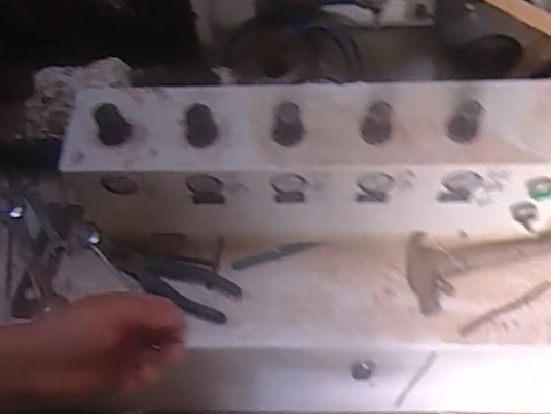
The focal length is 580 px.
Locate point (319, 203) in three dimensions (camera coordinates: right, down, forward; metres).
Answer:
(0.053, -0.004, 0.702)

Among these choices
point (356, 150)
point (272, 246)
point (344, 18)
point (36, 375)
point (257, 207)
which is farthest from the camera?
point (344, 18)

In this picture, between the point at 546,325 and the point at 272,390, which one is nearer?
the point at 546,325

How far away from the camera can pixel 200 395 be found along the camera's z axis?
98.5cm

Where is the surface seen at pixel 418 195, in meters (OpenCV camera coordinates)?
(0.170, -0.014, 0.678)

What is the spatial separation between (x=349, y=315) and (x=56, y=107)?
18.89 inches

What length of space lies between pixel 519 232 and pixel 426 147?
0.735 ft

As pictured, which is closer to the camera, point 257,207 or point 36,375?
point 36,375

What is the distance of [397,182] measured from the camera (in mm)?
654

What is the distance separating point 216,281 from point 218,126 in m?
0.217

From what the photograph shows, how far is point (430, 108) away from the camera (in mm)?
651

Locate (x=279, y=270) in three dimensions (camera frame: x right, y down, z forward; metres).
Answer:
(0.005, 0.085, 0.774)

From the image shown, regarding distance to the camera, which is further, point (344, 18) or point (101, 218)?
point (344, 18)

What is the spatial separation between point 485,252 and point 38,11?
83.7 centimetres

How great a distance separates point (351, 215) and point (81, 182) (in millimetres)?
329

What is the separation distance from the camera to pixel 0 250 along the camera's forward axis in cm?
79.9

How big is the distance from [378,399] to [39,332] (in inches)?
27.93

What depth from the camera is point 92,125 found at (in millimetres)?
641

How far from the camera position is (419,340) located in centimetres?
73.0

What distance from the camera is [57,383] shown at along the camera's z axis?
0.444 meters

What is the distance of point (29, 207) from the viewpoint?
82.5 cm

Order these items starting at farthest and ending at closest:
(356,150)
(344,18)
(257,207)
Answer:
(344,18)
(257,207)
(356,150)

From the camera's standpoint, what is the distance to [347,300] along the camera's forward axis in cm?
75.4
